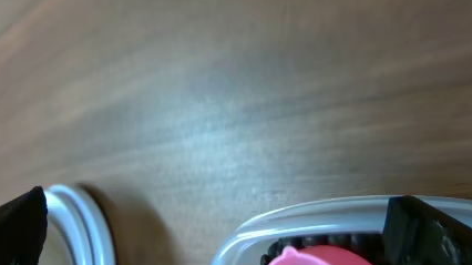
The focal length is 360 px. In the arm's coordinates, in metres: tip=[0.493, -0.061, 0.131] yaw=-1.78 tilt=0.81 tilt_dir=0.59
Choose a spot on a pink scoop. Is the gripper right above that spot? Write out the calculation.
Pink scoop: pixel (325, 263)
Spot straight below the gripper: (370, 161)
Gap right in the image ≈ -0.002 m
Gap up in the image ≈ -0.037 m
Image right, in the arm's axes = (cos(yaw), sin(yaw)) = (cos(-1.78), sin(-1.78)) = (-0.208, -0.978)
Image up, in the arm's axes = (-sin(yaw), cos(yaw)) = (0.978, -0.208)
Move = gap right × image right + gap up × image up = -0.002 × (-0.208, -0.978) + (-0.037) × (0.978, -0.208) = (-0.036, 0.010) m
Target = tip + move = (0.493, -0.061) + (-0.036, 0.010) = (0.457, -0.051) m
Distance to move = √((-0.036)² + 0.010²) = 0.037 m
Lined up (within 0.02 m)? 0.037 ≥ 0.02, so no
